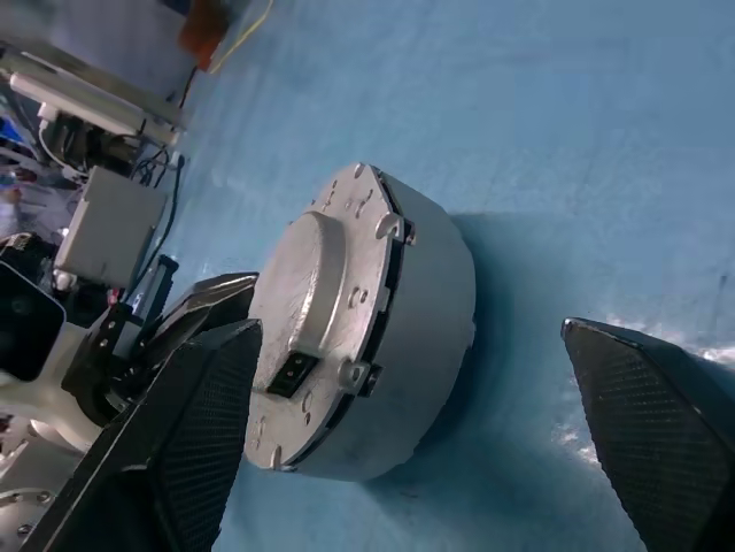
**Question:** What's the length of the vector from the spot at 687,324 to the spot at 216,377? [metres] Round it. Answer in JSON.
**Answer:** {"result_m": 0.09}

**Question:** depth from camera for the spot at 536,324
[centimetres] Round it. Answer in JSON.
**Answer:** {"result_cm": 12}

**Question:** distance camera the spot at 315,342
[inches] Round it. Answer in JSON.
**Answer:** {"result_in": 4}

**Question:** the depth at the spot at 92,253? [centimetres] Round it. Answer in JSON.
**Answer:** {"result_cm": 68}

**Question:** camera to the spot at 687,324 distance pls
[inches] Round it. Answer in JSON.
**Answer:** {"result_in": 4}

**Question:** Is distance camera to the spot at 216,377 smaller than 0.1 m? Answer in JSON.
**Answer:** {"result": true}

